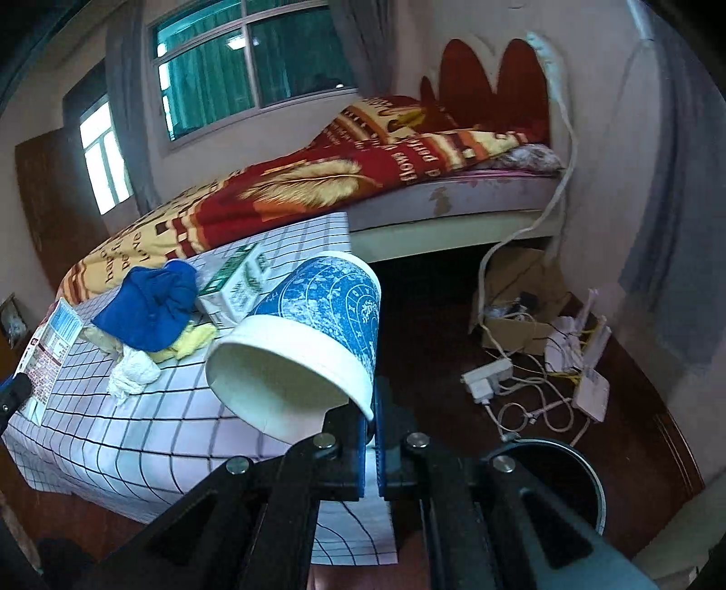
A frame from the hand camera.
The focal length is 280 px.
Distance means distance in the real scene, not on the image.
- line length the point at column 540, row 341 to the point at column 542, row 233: 35.8 cm.
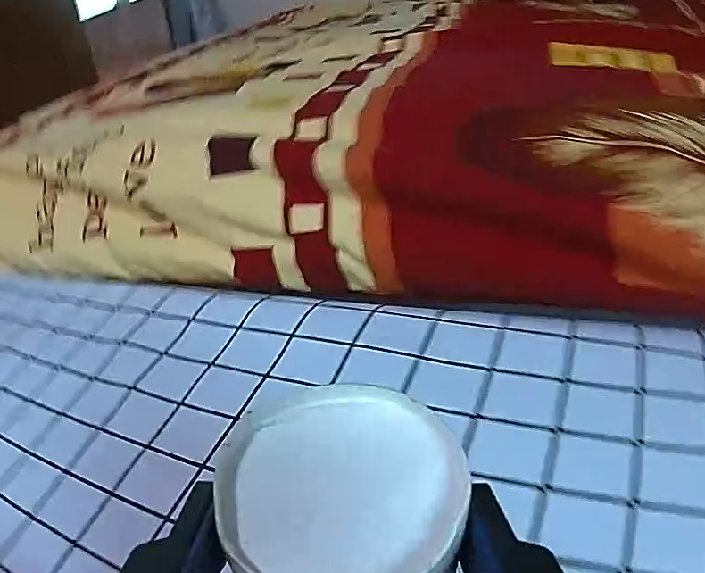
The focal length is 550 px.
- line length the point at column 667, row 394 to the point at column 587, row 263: 10.2 cm.
